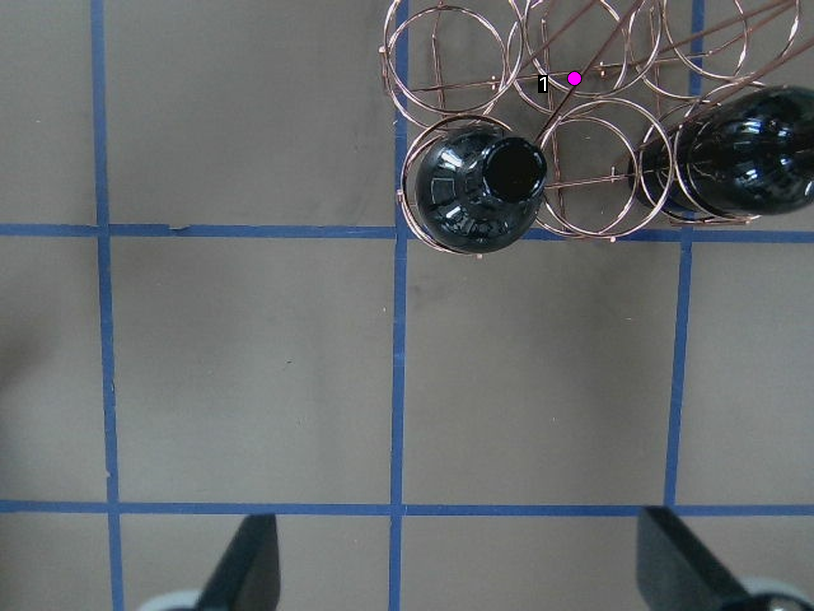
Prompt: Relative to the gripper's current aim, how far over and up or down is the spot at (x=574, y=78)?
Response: 12.0 cm right, 21.2 cm up

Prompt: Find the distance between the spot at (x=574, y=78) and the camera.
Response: 47.5 cm

